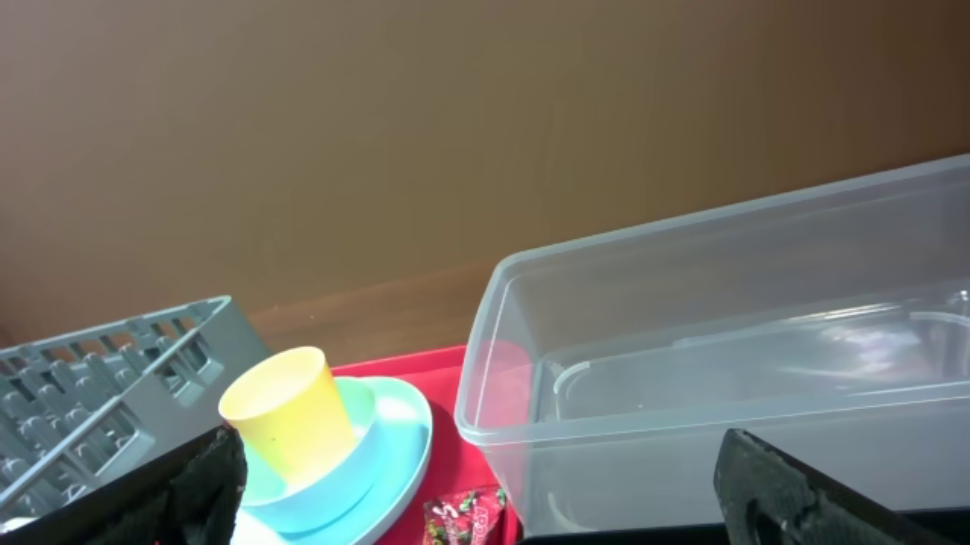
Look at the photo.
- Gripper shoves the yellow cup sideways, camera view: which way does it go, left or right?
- Left
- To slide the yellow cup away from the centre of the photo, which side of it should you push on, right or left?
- Right
